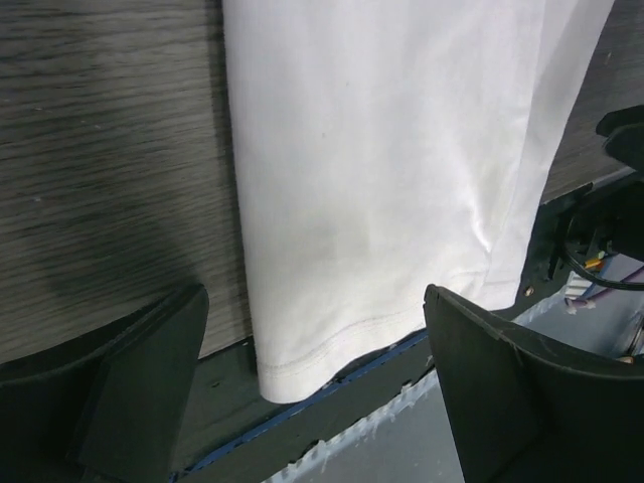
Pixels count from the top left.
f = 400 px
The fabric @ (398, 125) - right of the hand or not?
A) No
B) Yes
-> B
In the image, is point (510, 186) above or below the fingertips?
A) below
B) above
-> B
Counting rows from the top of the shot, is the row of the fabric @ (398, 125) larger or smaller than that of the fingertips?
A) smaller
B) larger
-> A
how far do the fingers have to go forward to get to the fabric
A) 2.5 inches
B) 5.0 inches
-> A
